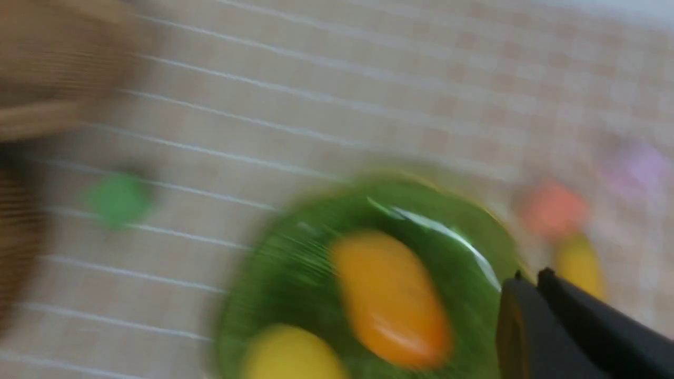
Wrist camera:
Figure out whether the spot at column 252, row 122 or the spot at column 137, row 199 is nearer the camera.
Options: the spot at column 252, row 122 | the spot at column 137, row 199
the spot at column 137, row 199
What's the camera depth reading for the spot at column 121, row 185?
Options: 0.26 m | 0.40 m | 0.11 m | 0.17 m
0.40 m
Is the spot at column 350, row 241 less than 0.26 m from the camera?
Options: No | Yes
No
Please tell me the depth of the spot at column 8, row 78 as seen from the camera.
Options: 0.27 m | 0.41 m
0.41 m
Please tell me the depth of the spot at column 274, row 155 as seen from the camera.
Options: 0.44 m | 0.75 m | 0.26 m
0.44 m
